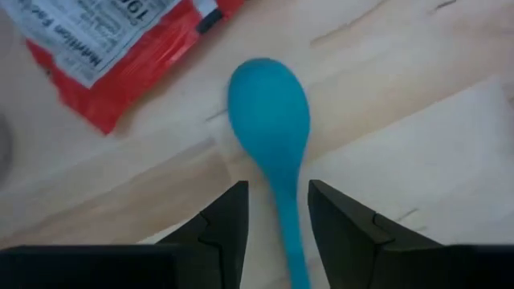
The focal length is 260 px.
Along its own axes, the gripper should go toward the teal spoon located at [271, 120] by 5 millimetres to the left and 27 millimetres up.
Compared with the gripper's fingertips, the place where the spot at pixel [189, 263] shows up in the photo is lower.
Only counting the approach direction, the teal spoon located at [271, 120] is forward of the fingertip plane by 13 millimetres.
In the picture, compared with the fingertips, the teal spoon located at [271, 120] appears higher.
